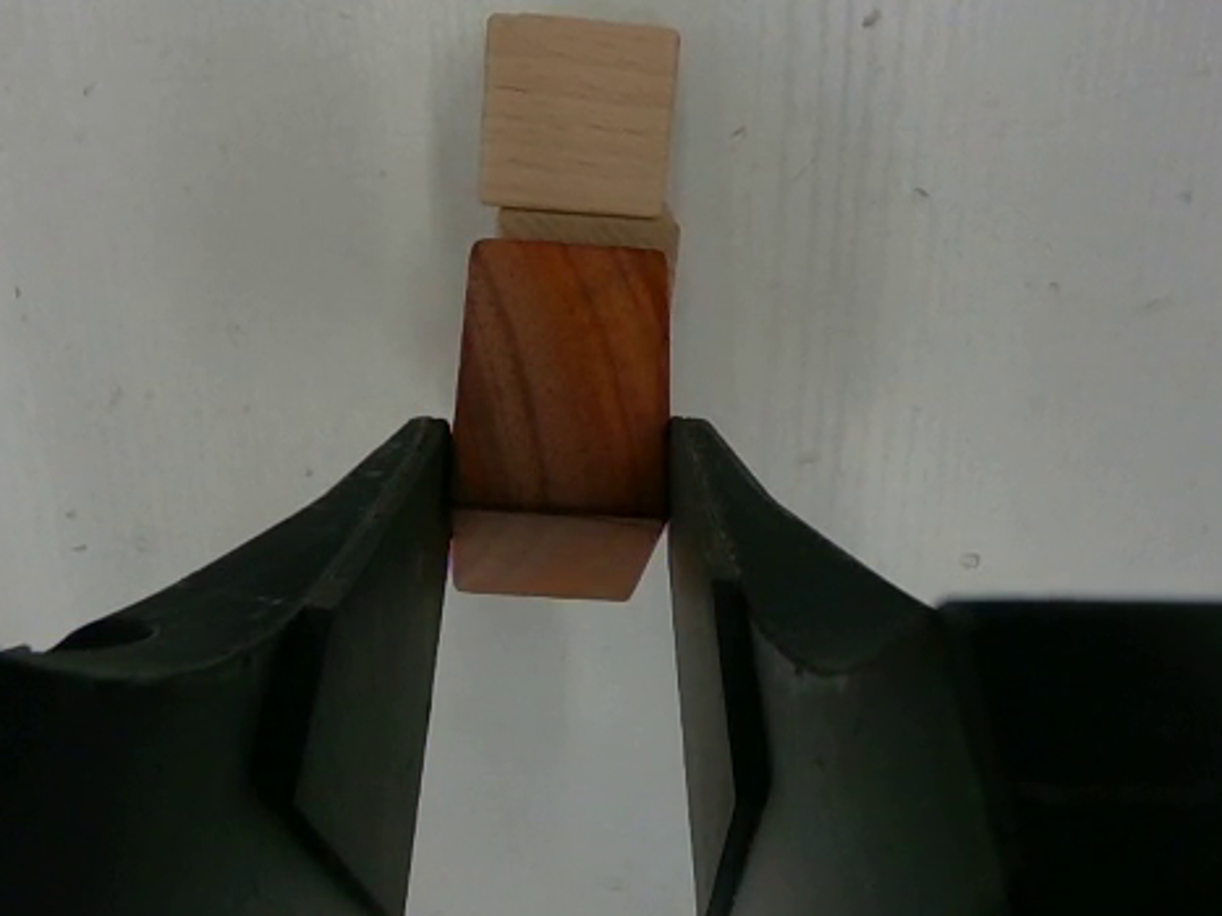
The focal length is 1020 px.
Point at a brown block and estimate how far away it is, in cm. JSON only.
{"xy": [579, 95], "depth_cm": 15.8}
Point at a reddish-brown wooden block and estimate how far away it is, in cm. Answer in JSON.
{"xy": [511, 553], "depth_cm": 16.3}
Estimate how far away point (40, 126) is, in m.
0.202
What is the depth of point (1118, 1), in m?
0.206
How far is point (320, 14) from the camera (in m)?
0.200
